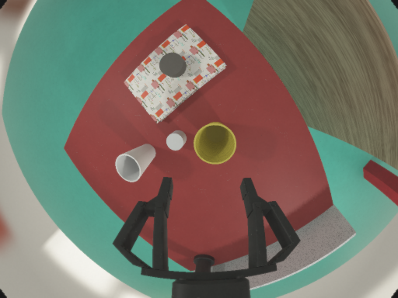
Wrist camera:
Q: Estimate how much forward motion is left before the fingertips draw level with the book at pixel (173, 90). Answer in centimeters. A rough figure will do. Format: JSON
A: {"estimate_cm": 23}
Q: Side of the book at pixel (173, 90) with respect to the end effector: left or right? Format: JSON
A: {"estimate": "left"}
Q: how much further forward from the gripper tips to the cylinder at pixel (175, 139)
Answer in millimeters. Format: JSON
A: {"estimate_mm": 184}
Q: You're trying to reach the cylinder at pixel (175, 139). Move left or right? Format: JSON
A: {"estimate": "left"}
